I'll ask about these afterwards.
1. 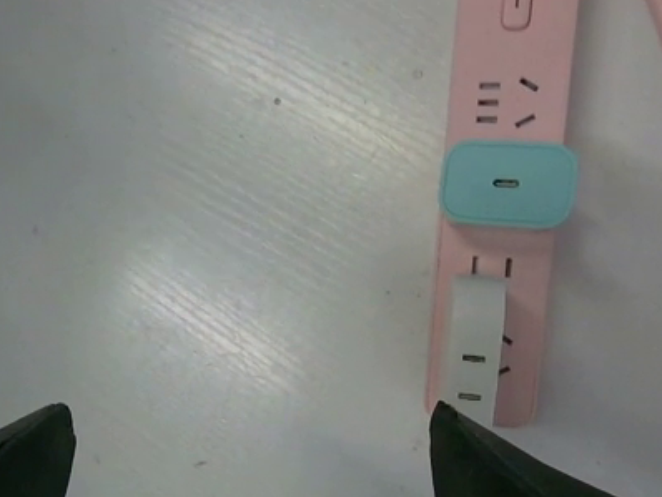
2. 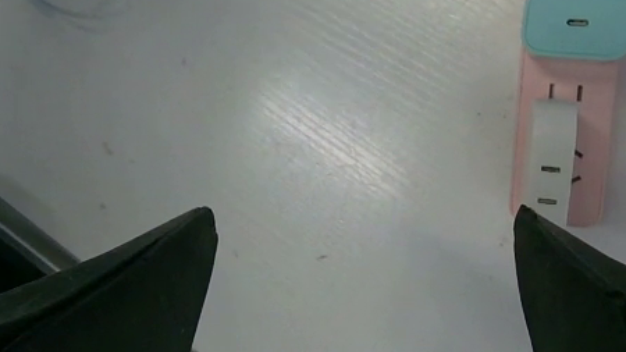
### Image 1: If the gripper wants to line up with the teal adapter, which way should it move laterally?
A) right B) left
A) right

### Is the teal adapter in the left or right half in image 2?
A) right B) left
A) right

